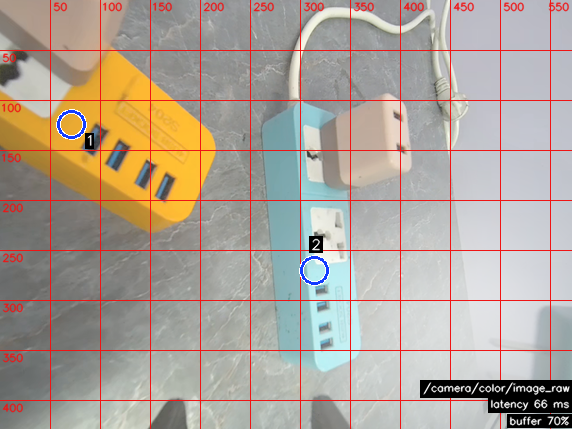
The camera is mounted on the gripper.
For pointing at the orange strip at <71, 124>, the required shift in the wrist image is up.
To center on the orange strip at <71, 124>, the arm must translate left.
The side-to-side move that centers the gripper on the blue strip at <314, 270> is 4.6 centimeters to the right.
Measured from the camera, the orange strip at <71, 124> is 11.0 centimeters away.
